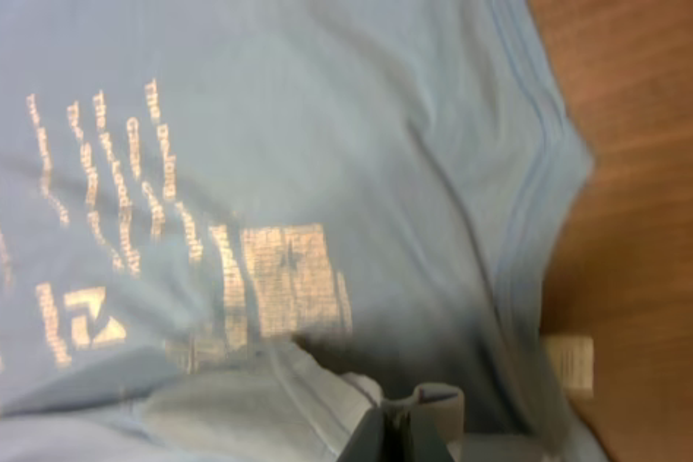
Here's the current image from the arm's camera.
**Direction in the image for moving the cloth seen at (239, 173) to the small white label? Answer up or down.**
Down

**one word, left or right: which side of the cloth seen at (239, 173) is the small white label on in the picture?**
Right

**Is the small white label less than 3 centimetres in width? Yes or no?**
Yes

